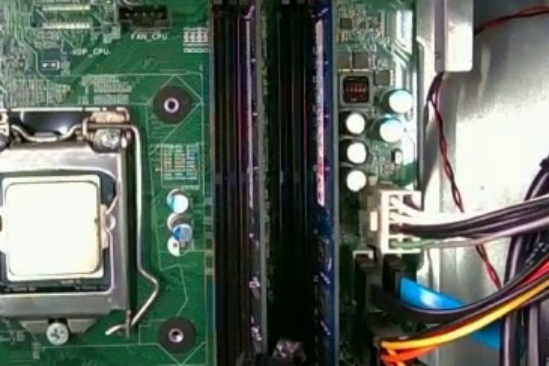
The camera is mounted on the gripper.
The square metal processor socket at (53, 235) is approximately 0.031 m in width.
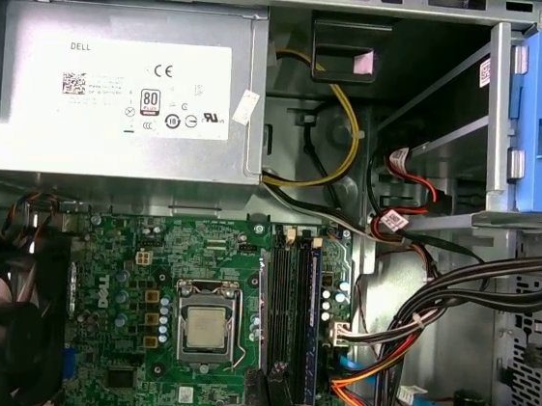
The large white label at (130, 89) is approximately 0.042 m in width.
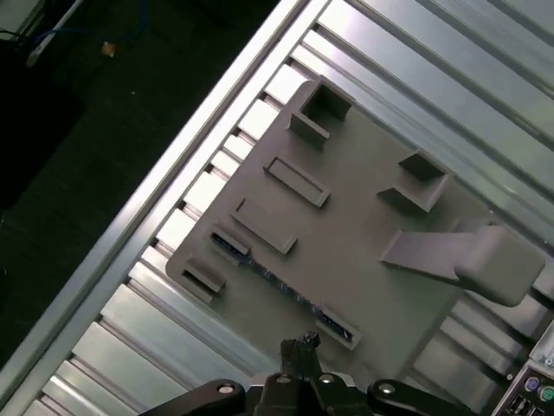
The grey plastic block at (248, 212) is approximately 0.018 m in width.
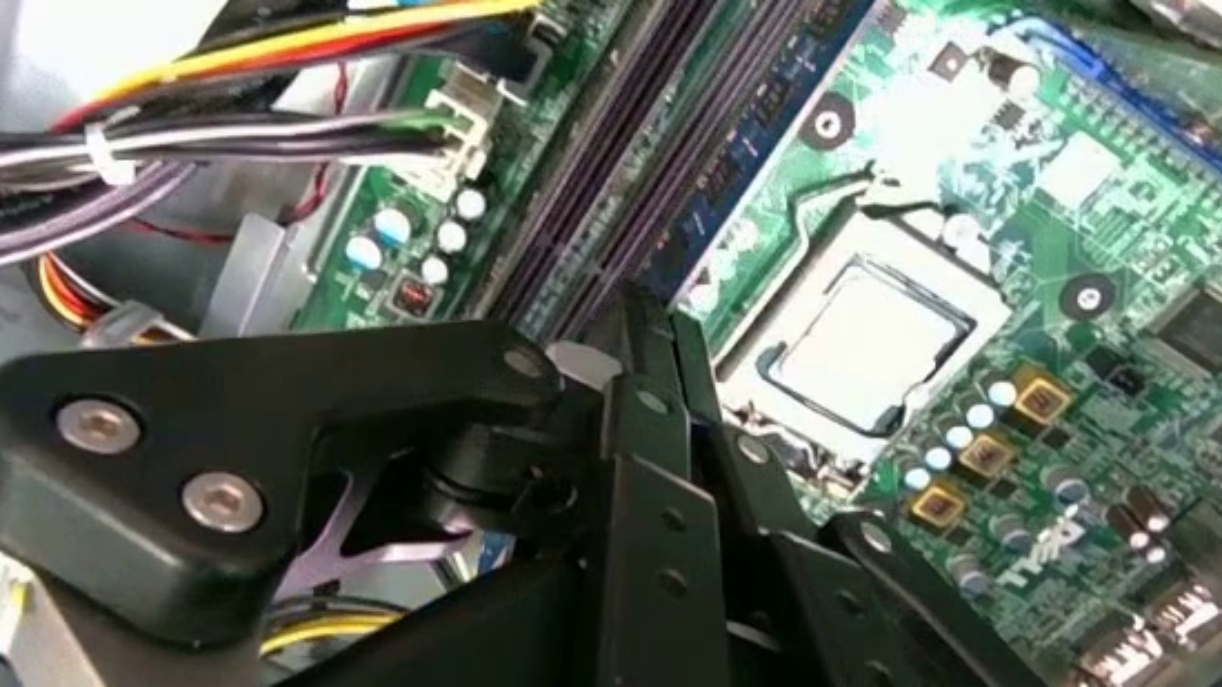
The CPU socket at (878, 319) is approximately 0.055 m in width.
